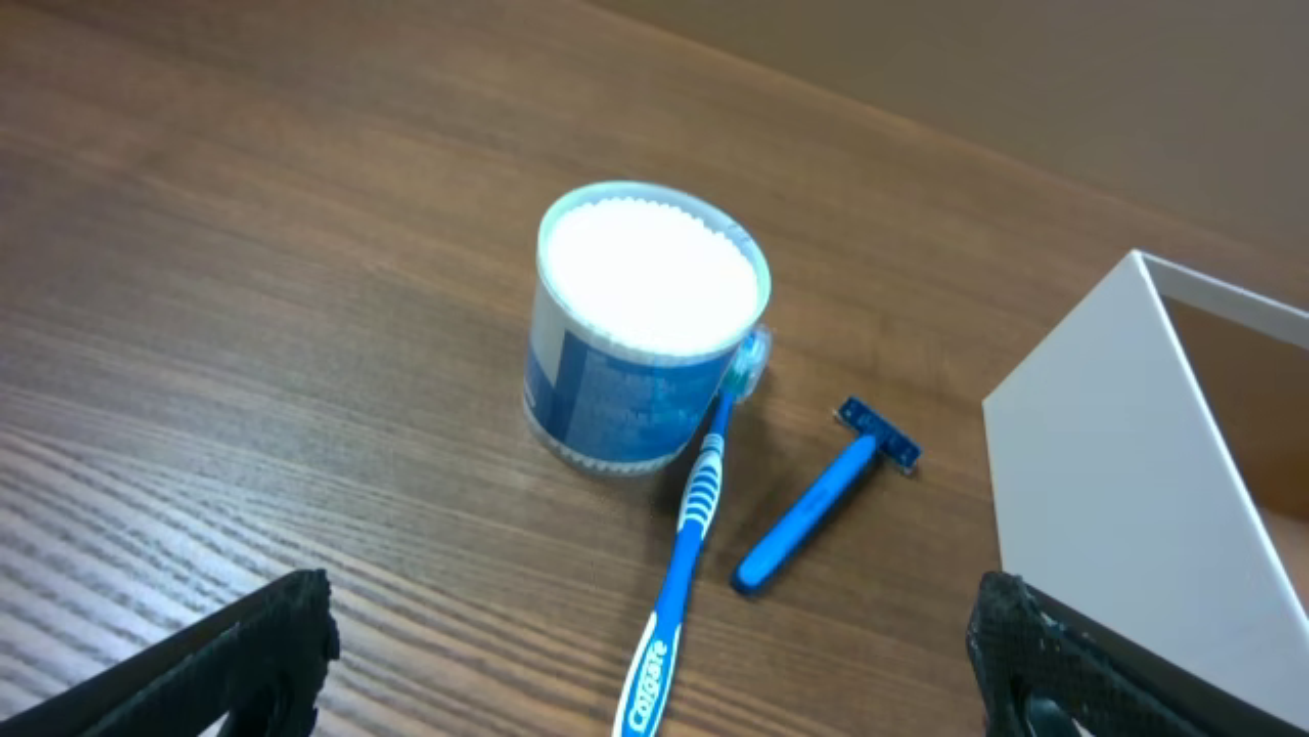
### Suppose a haze effect is added that grows stronger toward the top of the picture; which of the toothbrush @ (647, 684) or the white-lidded blue jar @ (616, 392) looks hazier?
the white-lidded blue jar

### Suppose the toothbrush @ (647, 684) and the blue razor @ (880, 441) swapped spots. In the image, which side of the blue razor @ (880, 441) would the toothbrush @ (647, 684) then be on: right or left?
right

### Coming at the toothbrush @ (647, 684) from the same side as the blue razor @ (880, 441): is that the left or right in the camera image?
right

